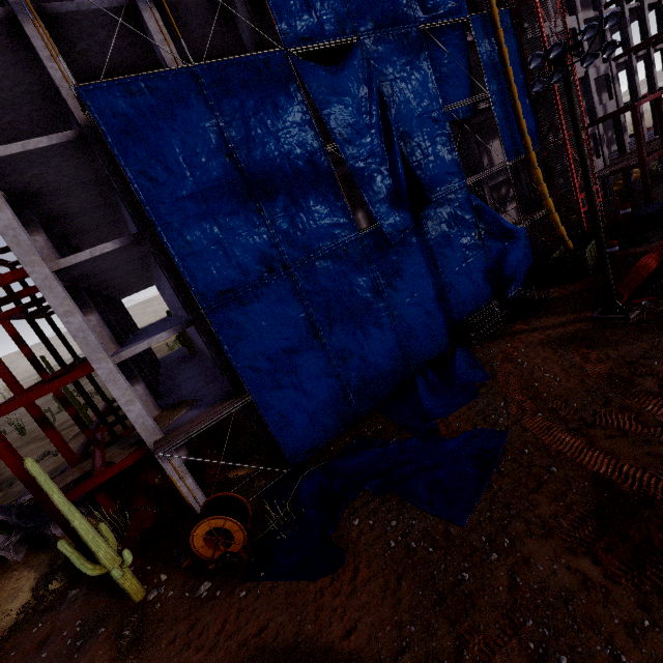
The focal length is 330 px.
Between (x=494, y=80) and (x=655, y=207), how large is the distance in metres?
14.9

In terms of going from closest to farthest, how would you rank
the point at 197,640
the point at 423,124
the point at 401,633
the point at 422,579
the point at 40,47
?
1. the point at 401,633
2. the point at 422,579
3. the point at 197,640
4. the point at 40,47
5. the point at 423,124

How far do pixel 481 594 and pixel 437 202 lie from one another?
16.8m

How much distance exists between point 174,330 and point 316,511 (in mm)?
9229

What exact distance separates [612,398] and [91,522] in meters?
24.5

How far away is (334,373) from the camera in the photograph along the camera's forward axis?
15.5 metres

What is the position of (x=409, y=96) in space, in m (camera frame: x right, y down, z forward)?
(3.94, -11.82, 16.70)

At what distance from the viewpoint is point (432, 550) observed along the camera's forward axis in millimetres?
8969

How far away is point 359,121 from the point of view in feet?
49.7

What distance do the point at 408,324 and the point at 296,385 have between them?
6.82m

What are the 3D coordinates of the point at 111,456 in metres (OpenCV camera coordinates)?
(-9.47, 5.37, 14.27)

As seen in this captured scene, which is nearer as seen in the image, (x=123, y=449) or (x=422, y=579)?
(x=422, y=579)

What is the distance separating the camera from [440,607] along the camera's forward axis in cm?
771

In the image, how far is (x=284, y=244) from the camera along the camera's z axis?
14.1 meters

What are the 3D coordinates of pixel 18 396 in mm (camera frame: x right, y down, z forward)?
(-13847, 2861, 14648)

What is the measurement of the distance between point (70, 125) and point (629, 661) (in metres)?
28.7

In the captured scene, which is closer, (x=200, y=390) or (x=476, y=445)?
(x=476, y=445)

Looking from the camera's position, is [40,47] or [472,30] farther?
[472,30]

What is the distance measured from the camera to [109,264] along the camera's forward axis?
51.0ft

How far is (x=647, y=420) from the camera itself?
9.80 meters

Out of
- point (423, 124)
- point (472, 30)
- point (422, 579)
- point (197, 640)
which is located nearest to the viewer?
point (422, 579)

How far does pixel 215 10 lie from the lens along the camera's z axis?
15000 millimetres

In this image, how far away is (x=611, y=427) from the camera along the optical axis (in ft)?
33.1
